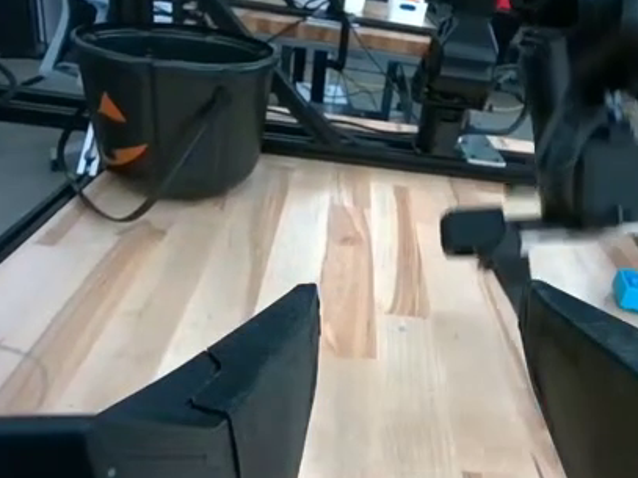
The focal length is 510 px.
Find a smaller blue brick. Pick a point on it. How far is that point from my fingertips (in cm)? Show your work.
Where the fingertips would meet: at (430, 309), depth ≈ 10.9 cm
Smaller blue brick: at (632, 287), depth ≈ 43.5 cm
Ahead = object depth − fingertip depth = 43.5 − 10.9 = 32.6 cm
Right of the fingertips ≈ 20.5 cm
Down from the fingertips ≈ 3.8 cm
Total distance = √(ahead² + right² + down²) = √(32.6² + 20.5² + 3.8²) = 38.7 cm
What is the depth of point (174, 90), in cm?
41.2
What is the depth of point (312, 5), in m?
1.58
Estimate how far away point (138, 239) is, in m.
0.42
